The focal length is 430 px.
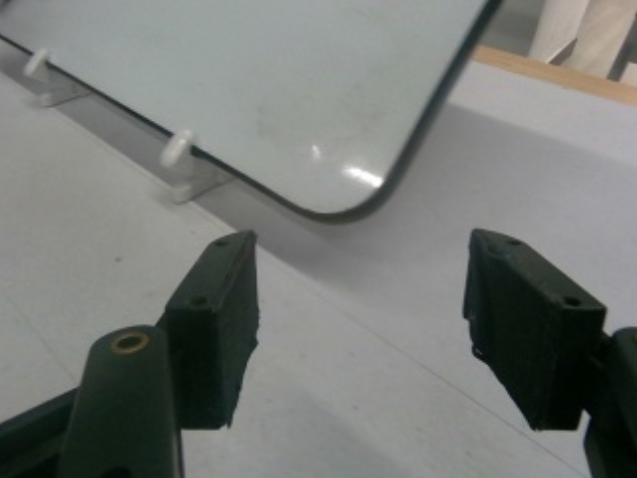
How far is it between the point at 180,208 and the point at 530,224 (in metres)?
0.19

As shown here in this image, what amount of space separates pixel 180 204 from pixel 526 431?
7.71 inches

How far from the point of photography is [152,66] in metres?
0.25

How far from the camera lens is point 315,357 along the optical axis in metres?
0.17

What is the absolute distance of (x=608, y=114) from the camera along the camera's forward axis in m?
0.32

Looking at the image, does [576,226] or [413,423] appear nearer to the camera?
[413,423]

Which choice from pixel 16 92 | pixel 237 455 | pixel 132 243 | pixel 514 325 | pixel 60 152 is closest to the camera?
pixel 514 325

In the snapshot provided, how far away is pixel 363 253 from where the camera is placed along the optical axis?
0.21m

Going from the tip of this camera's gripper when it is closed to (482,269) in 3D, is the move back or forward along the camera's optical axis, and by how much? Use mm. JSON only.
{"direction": "back", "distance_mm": 23}

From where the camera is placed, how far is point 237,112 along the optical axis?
0.718 feet

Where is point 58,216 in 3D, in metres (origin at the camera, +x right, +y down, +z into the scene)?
(-0.140, -0.012, 0.234)

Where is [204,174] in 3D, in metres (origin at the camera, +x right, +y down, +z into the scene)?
(-0.063, -0.036, 0.240)

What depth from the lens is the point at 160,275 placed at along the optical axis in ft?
0.67

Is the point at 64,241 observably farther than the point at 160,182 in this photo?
No

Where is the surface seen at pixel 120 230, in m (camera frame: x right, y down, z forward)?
(-0.103, -0.005, 0.227)

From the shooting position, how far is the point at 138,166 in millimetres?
268

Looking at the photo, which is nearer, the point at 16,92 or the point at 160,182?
the point at 160,182

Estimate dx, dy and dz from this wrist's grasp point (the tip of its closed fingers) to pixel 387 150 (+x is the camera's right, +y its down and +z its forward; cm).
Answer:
(1.8, -4.3, 6.7)

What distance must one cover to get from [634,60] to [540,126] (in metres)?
1.35

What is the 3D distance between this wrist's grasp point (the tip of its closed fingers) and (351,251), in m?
0.10

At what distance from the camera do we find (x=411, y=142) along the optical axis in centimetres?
17.6

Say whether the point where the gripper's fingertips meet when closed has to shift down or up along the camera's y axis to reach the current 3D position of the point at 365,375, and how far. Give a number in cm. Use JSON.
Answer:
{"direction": "down", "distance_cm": 4.6}

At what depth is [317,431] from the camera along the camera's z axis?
5.96 inches

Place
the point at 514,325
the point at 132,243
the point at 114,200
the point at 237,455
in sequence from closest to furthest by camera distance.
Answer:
the point at 514,325
the point at 237,455
the point at 132,243
the point at 114,200

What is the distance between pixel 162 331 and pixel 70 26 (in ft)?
1.04

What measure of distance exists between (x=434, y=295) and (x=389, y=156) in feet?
0.22

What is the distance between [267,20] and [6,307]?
184 mm
